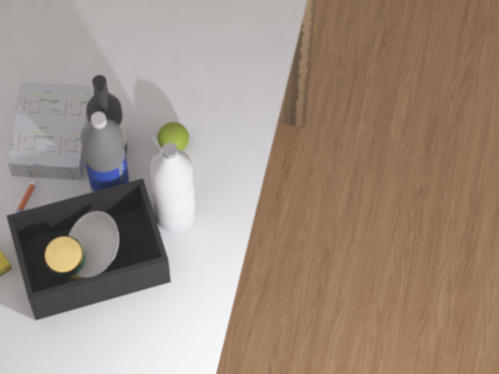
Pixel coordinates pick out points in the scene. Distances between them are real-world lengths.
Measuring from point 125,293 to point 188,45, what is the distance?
25.23 inches

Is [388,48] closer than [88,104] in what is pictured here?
No

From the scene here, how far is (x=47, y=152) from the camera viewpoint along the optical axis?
126.32 inches

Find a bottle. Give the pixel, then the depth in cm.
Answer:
(172, 188), 299.6 cm

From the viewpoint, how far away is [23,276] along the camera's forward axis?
301.3 centimetres

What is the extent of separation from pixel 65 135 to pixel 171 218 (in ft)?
1.043

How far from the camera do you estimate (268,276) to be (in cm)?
396.6

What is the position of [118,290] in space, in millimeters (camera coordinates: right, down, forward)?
(-279, 219, 3090)

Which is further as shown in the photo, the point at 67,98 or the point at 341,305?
the point at 341,305

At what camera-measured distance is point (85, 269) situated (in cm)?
309.9

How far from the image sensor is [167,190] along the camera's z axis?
9.856 feet

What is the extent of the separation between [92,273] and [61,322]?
0.127 m

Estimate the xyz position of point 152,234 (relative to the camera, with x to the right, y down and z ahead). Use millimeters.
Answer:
(-209, 102, 3136)

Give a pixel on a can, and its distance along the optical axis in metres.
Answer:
(65, 256), 3.068 metres

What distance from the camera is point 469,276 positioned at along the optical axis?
13.029ft

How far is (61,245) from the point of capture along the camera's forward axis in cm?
307.6

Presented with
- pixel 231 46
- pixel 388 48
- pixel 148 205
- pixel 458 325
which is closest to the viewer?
pixel 148 205

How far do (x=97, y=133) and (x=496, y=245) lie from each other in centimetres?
145.6

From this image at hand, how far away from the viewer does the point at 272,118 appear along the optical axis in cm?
332.1
